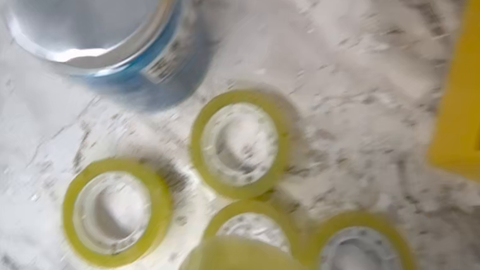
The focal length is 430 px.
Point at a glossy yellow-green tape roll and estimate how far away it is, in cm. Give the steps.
Position in the image: (117, 199)
Edge pixels: (62, 213), (171, 213)
Size in pixels = 171 - 62 = 109 px
True size ≈ 5.0 cm
Depth = focal length * true size / size in pixels = 430 * 5.0 / 109 = 19.7 cm
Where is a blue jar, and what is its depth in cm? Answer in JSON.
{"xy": [100, 12], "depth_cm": 14.2}
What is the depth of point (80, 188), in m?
0.199
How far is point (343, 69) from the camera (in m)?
0.216
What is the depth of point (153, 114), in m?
0.221
